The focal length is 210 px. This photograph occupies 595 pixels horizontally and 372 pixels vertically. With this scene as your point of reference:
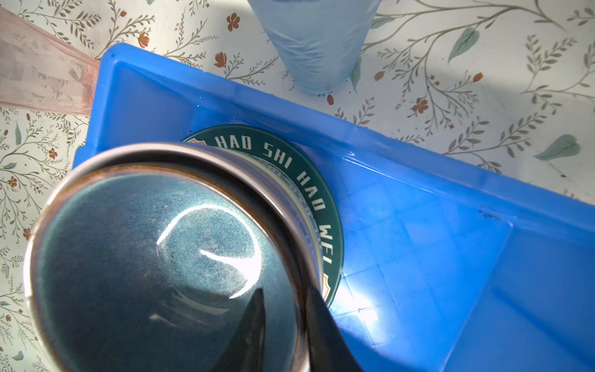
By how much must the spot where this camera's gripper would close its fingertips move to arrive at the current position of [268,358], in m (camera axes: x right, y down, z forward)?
(-0.009, 0.038, 0.017)

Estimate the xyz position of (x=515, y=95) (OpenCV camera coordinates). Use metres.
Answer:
(0.202, -0.070, 0.183)

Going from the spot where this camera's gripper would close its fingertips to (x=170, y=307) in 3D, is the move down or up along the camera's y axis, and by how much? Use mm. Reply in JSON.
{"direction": "down", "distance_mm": 36}

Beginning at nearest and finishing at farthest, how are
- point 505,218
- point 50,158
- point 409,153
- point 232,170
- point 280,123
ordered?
point 232,170
point 409,153
point 280,123
point 505,218
point 50,158

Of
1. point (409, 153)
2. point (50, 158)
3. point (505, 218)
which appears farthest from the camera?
point (50, 158)

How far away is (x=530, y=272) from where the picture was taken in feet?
0.526

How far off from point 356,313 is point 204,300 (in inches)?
6.03

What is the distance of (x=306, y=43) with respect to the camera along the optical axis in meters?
0.114

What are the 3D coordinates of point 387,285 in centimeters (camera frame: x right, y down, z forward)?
(10.1, 9.8, 20.9)

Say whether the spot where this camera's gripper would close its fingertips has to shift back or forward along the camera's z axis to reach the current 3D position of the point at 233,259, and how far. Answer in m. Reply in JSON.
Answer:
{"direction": "forward", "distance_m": 0.060}

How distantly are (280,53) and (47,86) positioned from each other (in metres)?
0.220

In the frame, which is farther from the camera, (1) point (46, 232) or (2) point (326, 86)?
(2) point (326, 86)

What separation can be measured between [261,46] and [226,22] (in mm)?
48

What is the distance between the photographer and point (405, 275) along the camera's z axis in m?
0.205

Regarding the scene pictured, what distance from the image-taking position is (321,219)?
0.181 meters

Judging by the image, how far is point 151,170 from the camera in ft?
0.295

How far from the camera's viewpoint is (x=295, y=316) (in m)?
0.093

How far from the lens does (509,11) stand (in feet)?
0.592

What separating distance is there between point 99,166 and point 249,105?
0.269 ft

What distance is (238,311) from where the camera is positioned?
15.4 cm

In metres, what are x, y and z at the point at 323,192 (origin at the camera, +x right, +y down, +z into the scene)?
(0.031, 0.009, 0.176)

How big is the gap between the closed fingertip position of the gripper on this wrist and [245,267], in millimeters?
67

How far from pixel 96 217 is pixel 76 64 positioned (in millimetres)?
197

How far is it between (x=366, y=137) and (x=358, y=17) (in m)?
0.056

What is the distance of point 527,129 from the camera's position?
0.183 metres

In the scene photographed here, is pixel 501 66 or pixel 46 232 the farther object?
pixel 501 66
